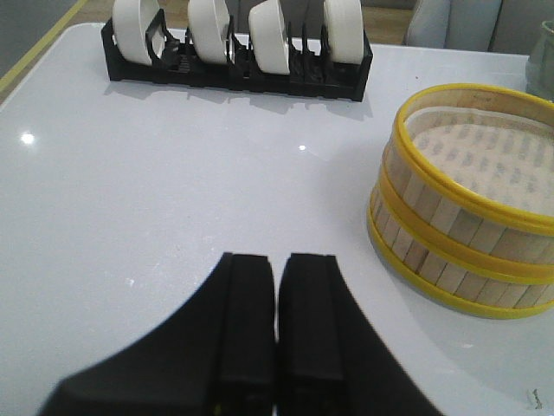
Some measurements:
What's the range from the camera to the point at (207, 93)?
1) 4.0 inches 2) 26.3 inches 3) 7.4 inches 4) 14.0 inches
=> 2)
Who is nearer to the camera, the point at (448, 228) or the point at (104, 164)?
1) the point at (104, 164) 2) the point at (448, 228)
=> 2)
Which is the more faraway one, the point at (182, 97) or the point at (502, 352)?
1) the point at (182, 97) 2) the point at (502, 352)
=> 1)
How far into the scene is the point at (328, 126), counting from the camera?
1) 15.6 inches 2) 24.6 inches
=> 2)
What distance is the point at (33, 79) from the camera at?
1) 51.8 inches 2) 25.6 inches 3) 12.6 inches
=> 2)
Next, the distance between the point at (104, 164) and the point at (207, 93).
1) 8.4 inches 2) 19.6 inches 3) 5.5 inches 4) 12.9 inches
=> 1)
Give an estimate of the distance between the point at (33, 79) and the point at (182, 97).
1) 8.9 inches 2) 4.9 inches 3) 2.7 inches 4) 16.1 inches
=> 1)
